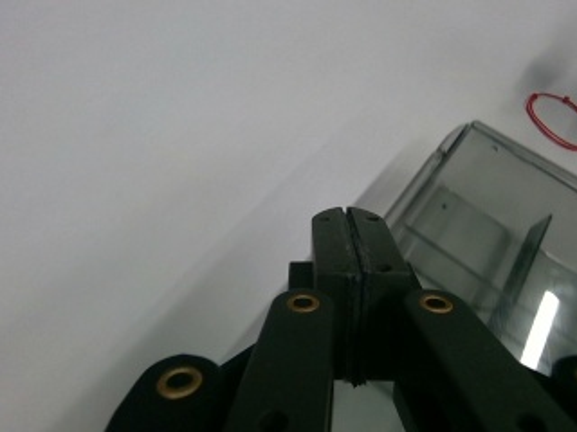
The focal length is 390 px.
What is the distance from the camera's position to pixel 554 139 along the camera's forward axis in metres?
0.26

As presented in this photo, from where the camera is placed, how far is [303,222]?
20.7 cm

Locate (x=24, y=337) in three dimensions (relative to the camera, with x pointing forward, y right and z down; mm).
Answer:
(165, -108, 50)

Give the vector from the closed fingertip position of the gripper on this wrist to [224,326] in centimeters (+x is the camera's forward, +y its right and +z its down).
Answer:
(6.2, -4.4, 4.2)

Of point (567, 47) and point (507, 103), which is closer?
point (507, 103)

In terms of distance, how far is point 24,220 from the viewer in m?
0.19

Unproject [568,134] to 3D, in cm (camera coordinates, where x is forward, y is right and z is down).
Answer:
(26.8, 20.1, -5.9)

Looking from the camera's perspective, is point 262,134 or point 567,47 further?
point 567,47

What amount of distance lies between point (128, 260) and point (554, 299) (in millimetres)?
216

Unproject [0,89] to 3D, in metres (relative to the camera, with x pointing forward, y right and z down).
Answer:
(0.232, -0.164, -0.073)

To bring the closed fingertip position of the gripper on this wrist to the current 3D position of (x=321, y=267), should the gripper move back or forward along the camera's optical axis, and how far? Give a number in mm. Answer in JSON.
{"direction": "back", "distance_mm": 31}

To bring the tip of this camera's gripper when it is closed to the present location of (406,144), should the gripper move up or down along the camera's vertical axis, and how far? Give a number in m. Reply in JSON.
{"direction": "up", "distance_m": 0.053}

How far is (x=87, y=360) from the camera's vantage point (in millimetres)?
163

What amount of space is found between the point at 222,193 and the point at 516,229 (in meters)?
0.17

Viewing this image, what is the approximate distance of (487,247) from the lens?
0.688 feet

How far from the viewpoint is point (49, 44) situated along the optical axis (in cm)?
25.5

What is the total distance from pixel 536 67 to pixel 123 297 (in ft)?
1.12

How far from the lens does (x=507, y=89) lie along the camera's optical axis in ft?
0.94

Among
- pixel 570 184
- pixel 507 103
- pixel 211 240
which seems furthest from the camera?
pixel 507 103

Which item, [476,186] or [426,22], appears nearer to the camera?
[476,186]

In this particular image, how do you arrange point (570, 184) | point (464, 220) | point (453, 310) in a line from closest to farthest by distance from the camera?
1. point (453, 310)
2. point (464, 220)
3. point (570, 184)

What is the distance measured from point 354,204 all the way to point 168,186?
0.10 meters

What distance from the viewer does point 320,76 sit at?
26.9 cm

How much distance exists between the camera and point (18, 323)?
6.60 inches

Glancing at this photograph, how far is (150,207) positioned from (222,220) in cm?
3.7

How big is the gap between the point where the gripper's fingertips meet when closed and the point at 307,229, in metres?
0.09

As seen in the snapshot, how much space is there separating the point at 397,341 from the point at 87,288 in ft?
0.49
